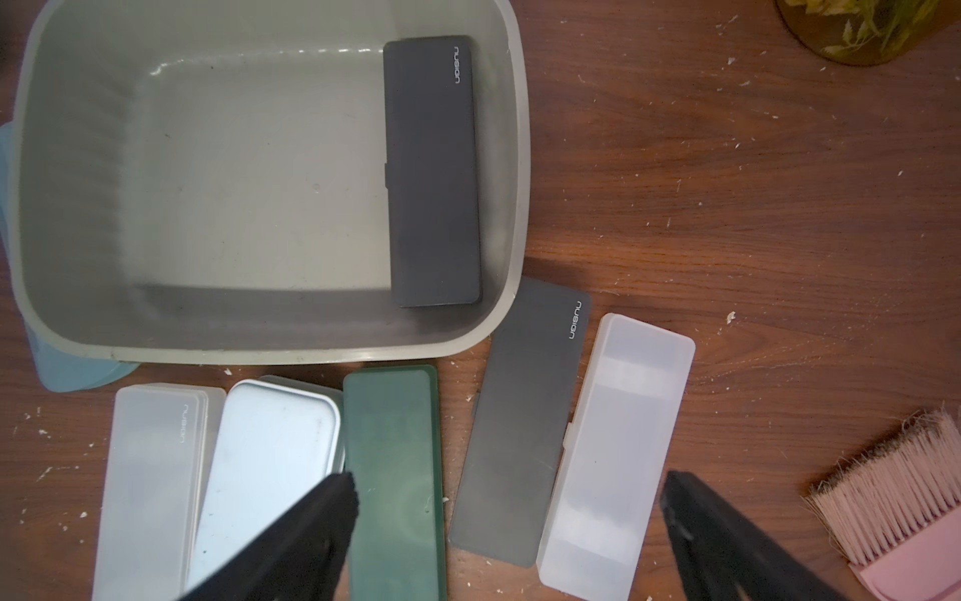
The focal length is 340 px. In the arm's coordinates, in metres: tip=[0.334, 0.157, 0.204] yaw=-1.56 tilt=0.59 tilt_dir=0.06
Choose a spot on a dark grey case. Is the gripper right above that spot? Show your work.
Dark grey case: pixel (525, 397)
Spot straight below the gripper: (500, 403)
Error right in the image ≈ 0.019 m
Error up in the image ≈ 0.004 m
Image right, in the arm's axes = (cos(yaw), sin(yaw)) = (cos(-1.56), sin(-1.56)) = (0.011, -1.000)
Image up, in the arm's axes = (-sin(yaw), cos(yaw)) = (1.000, 0.011)
Move = error right · image right + error up · image up = 0.019 · (0.011, -1.000) + 0.004 · (1.000, 0.011) = (0.004, -0.019) m
Target = tip + move = (0.334, 0.157) + (0.004, -0.019) = (0.338, 0.138) m
Length of the move = √(0.004² + (-0.019)²) = 0.019 m
Lined up (within 0.02 m)? 0.019 < 0.02, so yes
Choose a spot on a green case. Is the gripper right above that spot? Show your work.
Green case: pixel (392, 405)
Spot straight below the gripper: (500, 403)
Error right in the image ≈ -0.082 m
Error up in the image ≈ -0.003 m
Image right, in the arm's axes = (cos(yaw), sin(yaw)) = (cos(-1.56), sin(-1.56)) = (0.011, -1.000)
Image up, in the arm's axes = (-sin(yaw), cos(yaw)) = (1.000, 0.011)
Move = error right · image right + error up · image up = -0.082 · (0.011, -1.000) + (-0.003) · (1.000, 0.011) = (-0.004, 0.082) m
Target = tip + move = (0.334, 0.157) + (-0.004, 0.082) = (0.330, 0.239) m
Length of the move = √((-0.004)² + 0.082²) = 0.082 m
Lined up (within 0.02 m)? 0.082 ≥ 0.02, so no
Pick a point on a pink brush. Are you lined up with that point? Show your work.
Pink brush: pixel (886, 506)
Spot straight below the gripper: (500, 403)
Error right in the image ≈ 0.299 m
Error up in the image ≈ -0.072 m
Image right, in the arm's axes = (cos(yaw), sin(yaw)) = (cos(-1.56), sin(-1.56)) = (0.011, -1.000)
Image up, in the arm's axes = (-sin(yaw), cos(yaw)) = (1.000, 0.011)
Move = error right · image right + error up · image up = 0.299 · (0.011, -1.000) + (-0.072) · (1.000, 0.011) = (-0.069, -0.300) m
Target = tip + move = (0.334, 0.157) + (-0.069, -0.300) = (0.265, -0.143) m
Length of the move = √((-0.069)² + (-0.300)²) = 0.308 m
Lined up (within 0.02 m)? 0.308 ≥ 0.02, so no
